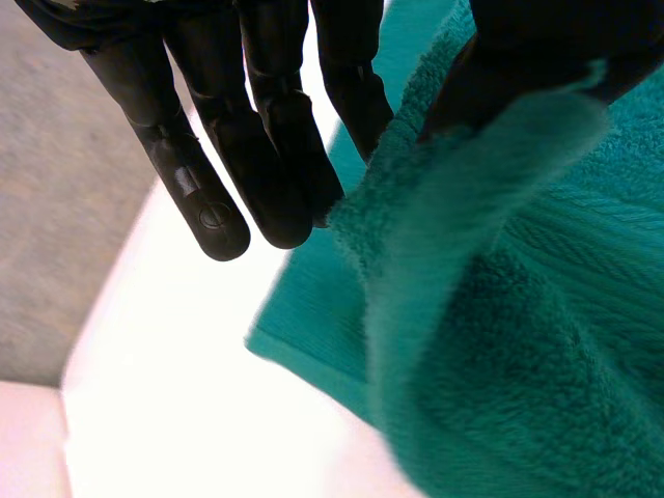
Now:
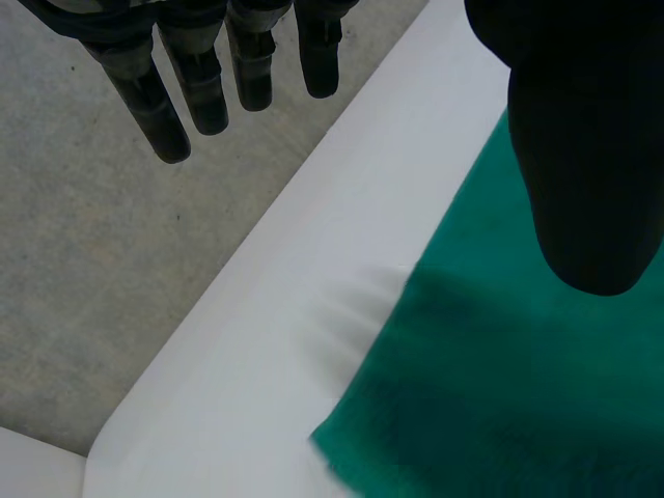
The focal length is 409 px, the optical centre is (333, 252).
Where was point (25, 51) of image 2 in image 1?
out of view
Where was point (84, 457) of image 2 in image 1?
[56, 388]
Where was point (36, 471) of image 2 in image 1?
[12, 406]
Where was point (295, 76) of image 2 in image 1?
out of view
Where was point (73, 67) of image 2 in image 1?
out of view
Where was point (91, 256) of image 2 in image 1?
[5, 191]
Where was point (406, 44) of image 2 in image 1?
out of view
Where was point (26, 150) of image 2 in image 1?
out of view
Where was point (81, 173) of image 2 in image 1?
out of view
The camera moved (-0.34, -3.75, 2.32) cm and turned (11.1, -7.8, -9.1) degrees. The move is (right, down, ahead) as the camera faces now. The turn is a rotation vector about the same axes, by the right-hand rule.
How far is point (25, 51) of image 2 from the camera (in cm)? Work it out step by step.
Match in image 1: out of view, so can't triangulate
Estimated depth ≈ 49.8 cm
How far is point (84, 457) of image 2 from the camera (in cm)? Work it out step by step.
Match in image 1: (56, 388)
Lens distortion: small
Corrected for the turn = (56, 388) rotated by (-11.1, 7.8, 9.1) degrees = (91, 424)
Shift in y = 424 - 457 = -33 px
Pixels from centre = 424 - 252 = 172 px
Depth = (focal length * move down - pixels from centre * move ahead) / shift = (409 * (-3.75) - 172 * 2.32) / (-33) = (-1533.75 - 399.04) / (-33) = -1932.79 / (-33) = 58.6 cm
